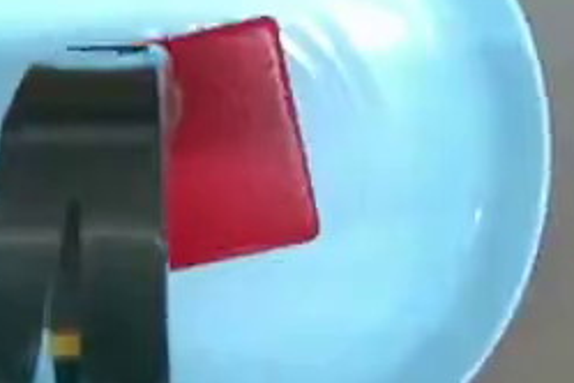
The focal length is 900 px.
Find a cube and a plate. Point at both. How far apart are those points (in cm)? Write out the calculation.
Cube: at (243, 139), depth ≈ 19.1 cm
Plate: at (399, 1), depth ≈ 23.3 cm
Difference in the image plane ≈ 5.9 cm
Depth difference = 23.3 − 19.1 = 4.2 cm
Distance = √(difference in the image plane² + depth difference²) = √(5.9² + 4.2²) = 7.2 cm
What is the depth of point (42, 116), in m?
0.127
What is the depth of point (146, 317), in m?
0.113
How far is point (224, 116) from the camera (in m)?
0.191
